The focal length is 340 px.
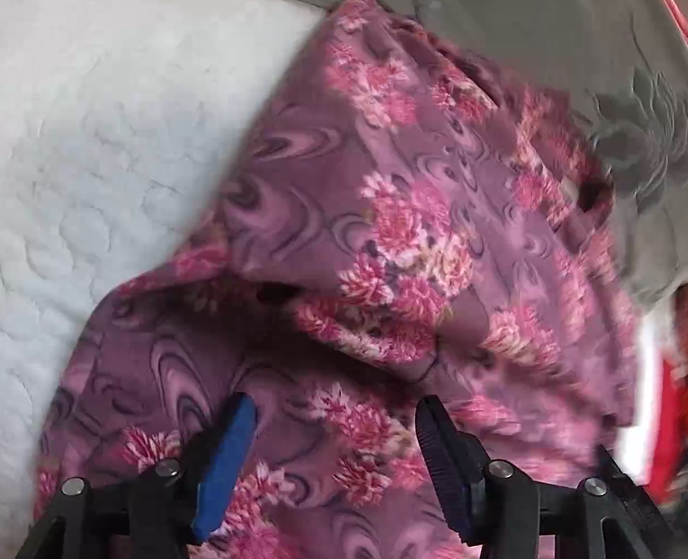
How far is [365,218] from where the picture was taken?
0.367 ft

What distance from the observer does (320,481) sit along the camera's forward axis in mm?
110

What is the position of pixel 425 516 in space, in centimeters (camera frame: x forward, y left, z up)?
(12.7, -3.8, -10.8)

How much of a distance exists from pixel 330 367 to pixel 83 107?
6.29 inches

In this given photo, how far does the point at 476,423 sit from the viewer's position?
14.2 cm

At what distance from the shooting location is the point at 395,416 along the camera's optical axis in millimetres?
128

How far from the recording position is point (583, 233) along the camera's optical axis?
24.4cm

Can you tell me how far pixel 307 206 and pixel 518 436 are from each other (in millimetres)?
162

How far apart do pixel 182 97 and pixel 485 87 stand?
0.186m

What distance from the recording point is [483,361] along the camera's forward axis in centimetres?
14.1

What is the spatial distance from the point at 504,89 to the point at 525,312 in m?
0.161

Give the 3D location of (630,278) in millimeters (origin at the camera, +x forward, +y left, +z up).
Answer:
(336, -377, 14)

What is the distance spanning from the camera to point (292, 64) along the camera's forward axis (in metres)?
0.170

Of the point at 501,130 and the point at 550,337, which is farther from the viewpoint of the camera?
the point at 501,130

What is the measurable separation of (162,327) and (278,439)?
0.055 m

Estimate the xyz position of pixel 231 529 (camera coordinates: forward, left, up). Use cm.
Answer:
(9.3, 4.0, -8.7)

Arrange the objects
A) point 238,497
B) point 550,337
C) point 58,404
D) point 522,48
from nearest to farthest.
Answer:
point 58,404
point 238,497
point 550,337
point 522,48

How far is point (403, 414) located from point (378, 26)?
0.708 feet

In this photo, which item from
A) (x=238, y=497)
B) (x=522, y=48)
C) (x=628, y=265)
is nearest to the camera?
(x=238, y=497)

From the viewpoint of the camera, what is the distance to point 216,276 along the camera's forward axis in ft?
0.336

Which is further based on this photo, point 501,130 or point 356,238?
point 501,130

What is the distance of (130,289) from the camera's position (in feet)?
0.312

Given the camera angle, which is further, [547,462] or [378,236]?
[547,462]
